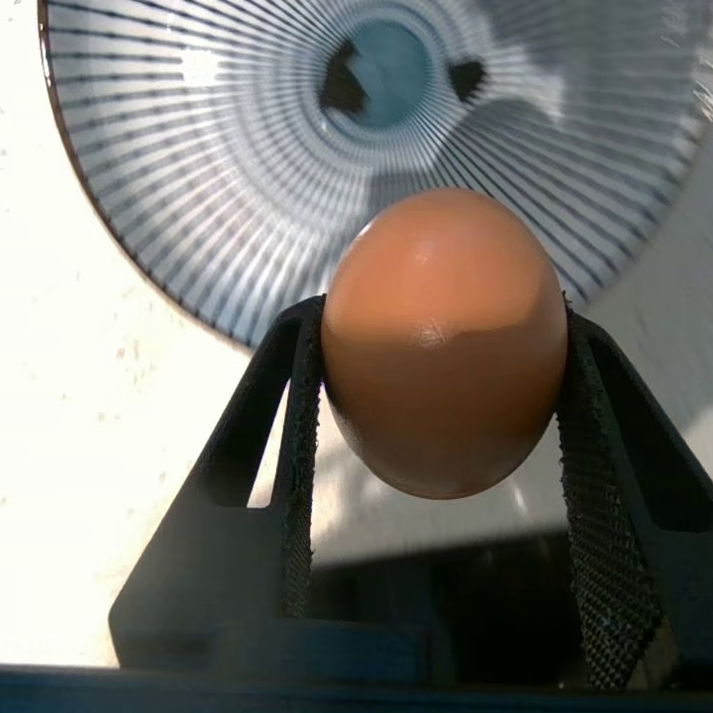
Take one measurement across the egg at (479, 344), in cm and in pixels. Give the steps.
Real span ≈ 4.0 cm
Opposite edges: (322, 344), (566, 344)
Span in the image = 566 - 322 = 244 px
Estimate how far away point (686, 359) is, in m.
0.26
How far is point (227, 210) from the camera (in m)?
0.21
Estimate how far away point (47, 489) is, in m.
0.26
